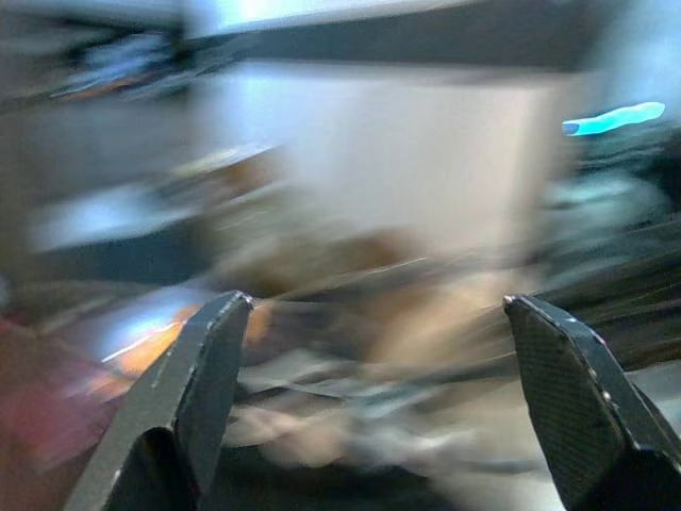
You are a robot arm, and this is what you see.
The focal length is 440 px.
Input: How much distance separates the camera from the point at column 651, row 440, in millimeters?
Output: 74 millimeters
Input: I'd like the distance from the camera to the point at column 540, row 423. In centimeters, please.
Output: 10.1 centimeters
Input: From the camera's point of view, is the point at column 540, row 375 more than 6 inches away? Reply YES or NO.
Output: NO
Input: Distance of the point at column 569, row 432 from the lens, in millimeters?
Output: 82 millimeters
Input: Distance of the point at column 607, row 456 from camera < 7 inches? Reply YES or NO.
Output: YES
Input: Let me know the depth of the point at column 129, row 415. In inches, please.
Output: 2.8 inches
